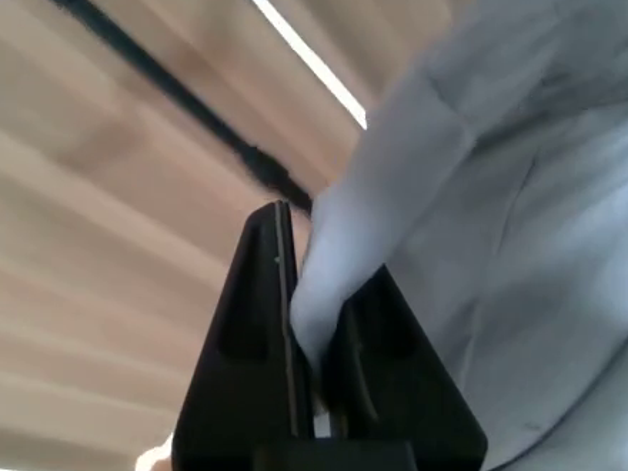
**Question:** Please determine how far apart the surface at (x=347, y=14) and the surface at (x=318, y=169) are. Give it in cm. Number only.
**Answer:** 32.7

**Question:** Can you tell how far the surface at (x=387, y=42) is from the camera? Give it in cm. Number only.
**Answer:** 73.0

**Question:** Judge whether the surface at (x=159, y=76) lies more than 16 cm away from the camera.
**Answer:** yep

